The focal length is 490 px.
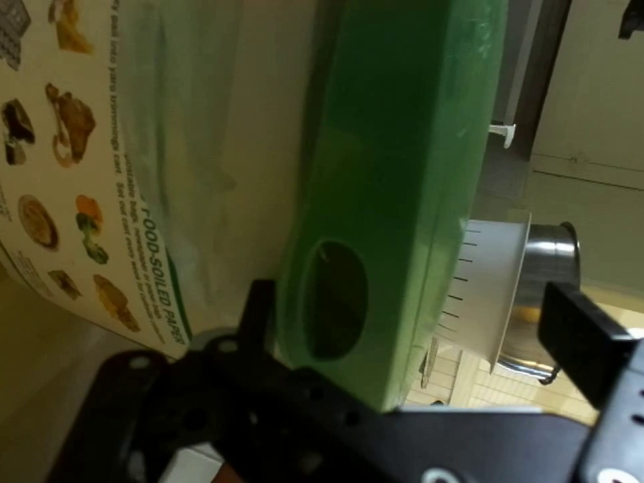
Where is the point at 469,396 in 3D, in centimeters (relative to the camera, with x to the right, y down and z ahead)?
(63.7, 67.1, 213.4)

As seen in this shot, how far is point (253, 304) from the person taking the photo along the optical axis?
13.7 cm

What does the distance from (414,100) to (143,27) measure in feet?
0.315

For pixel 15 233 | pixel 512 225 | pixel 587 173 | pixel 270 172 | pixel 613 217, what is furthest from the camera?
pixel 587 173

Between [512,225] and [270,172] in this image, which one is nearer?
[270,172]

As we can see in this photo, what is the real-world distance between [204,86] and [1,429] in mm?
291

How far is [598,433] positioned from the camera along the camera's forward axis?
3.18 inches

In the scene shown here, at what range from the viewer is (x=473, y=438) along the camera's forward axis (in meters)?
0.089

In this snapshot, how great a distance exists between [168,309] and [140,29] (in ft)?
0.368

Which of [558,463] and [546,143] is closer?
[558,463]

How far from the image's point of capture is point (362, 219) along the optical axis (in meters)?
0.132

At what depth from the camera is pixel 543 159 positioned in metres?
1.271

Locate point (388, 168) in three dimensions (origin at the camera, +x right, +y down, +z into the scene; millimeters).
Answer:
(17, -19, 126)

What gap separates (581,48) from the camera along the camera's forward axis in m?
1.126

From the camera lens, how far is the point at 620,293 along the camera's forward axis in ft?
2.953

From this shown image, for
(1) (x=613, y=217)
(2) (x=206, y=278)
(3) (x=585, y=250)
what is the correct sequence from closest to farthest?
(2) (x=206, y=278) < (3) (x=585, y=250) < (1) (x=613, y=217)

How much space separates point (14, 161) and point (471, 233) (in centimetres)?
61.3

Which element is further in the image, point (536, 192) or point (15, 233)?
point (536, 192)

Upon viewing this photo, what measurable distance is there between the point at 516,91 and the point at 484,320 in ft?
1.765

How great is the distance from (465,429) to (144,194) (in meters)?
0.139

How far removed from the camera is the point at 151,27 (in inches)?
6.19

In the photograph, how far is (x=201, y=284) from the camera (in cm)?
18.4

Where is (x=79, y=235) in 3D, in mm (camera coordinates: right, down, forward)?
(-107, -3, 215)
